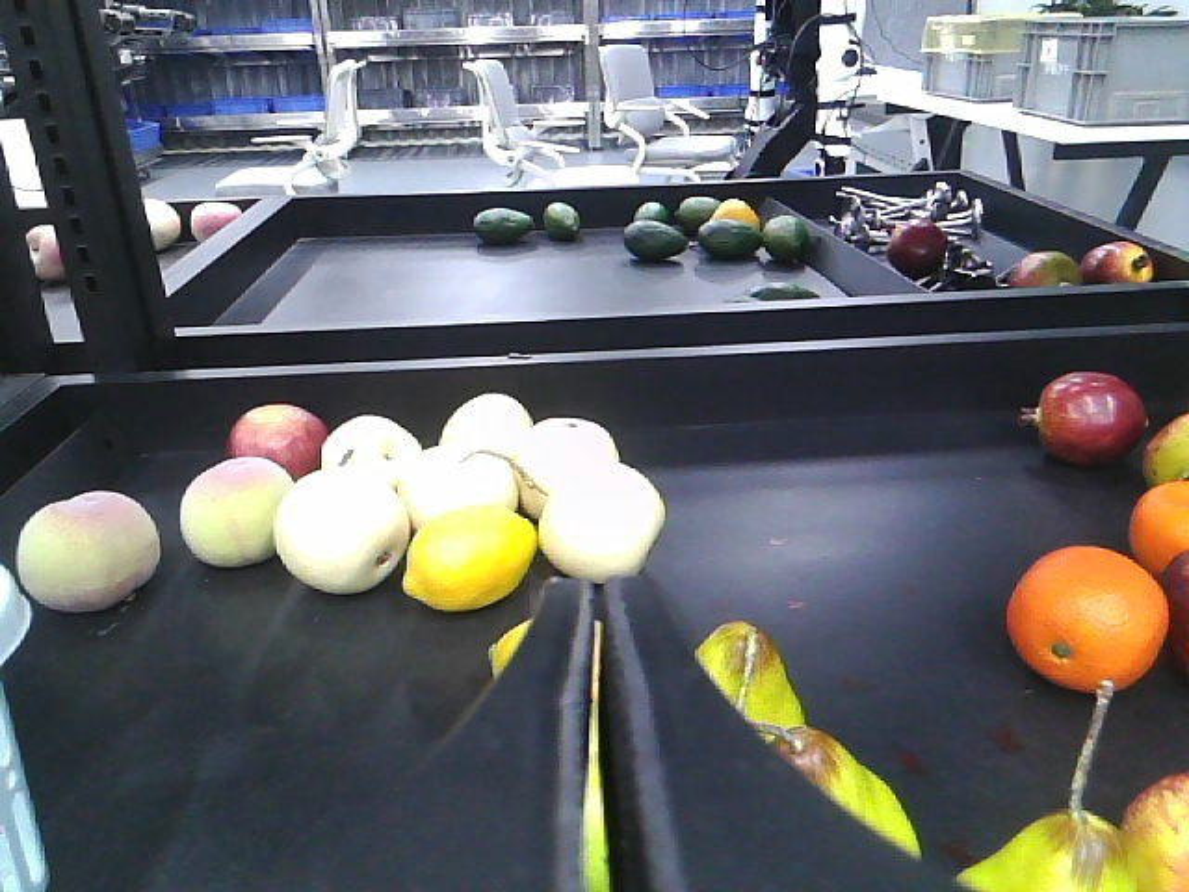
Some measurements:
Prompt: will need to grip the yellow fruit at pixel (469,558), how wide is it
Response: around 8.0 centimetres

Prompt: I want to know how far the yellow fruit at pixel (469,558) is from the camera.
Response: around 57.4 centimetres

